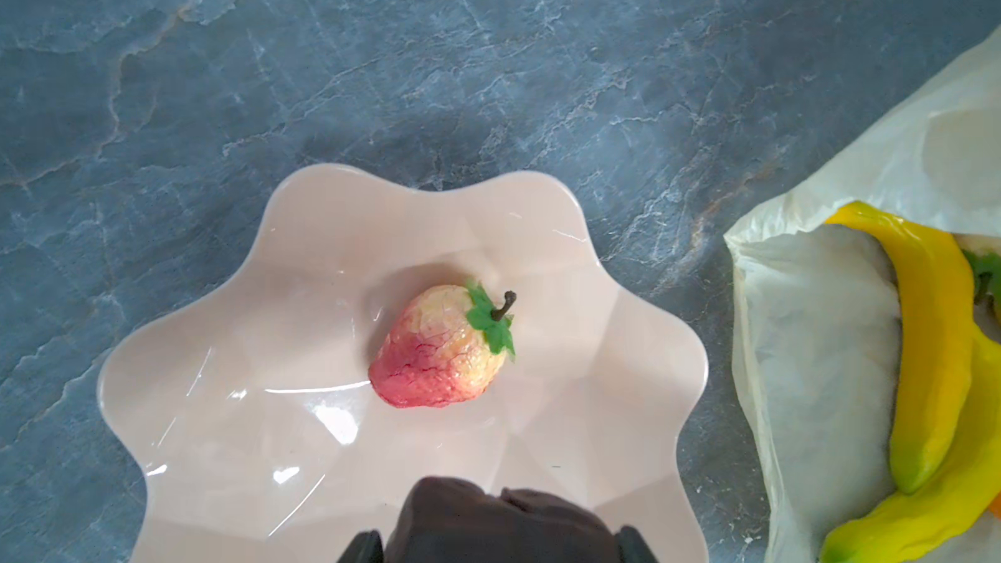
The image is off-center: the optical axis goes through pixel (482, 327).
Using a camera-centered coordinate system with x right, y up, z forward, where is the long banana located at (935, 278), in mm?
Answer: (278, 24, 261)
